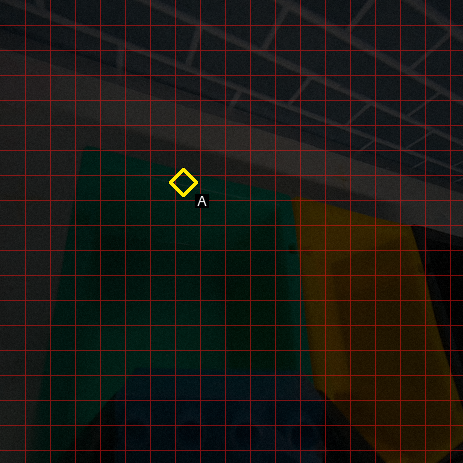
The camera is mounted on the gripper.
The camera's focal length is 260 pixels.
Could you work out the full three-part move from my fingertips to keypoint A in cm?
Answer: Left by 1.5 cm, then up by 5.7 cm, then forward by 7.6 cm
